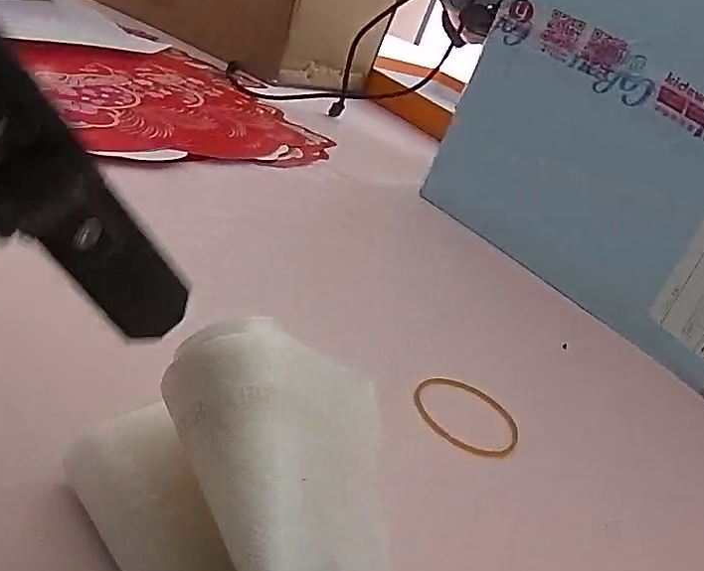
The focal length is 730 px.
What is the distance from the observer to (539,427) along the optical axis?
297 mm

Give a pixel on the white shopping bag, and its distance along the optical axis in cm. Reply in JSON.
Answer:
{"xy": [266, 464], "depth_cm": 11.6}

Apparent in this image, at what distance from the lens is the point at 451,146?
19.24 inches

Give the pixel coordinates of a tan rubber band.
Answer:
[465, 416]

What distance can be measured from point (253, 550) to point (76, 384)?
0.127 meters

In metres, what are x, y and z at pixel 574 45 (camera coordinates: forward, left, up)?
(0.427, -0.135, 0.151)

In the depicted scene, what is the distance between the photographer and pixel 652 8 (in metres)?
0.392

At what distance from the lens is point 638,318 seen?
41.9 centimetres

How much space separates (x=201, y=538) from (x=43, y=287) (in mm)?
149

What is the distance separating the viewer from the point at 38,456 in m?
0.184

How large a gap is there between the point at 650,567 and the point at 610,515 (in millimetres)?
26

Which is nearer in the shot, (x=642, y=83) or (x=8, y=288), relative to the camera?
(x=8, y=288)

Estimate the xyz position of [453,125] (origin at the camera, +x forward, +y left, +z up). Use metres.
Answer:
(0.486, -0.067, 0.108)

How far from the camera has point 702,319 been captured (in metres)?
0.393

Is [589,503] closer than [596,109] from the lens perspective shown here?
Yes

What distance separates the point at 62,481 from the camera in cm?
17.9

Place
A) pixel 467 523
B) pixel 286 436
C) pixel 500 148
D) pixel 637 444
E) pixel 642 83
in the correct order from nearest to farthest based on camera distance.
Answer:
pixel 286 436, pixel 467 523, pixel 637 444, pixel 642 83, pixel 500 148

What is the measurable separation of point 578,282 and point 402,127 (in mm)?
295

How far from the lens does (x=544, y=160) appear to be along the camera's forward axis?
1.469 ft
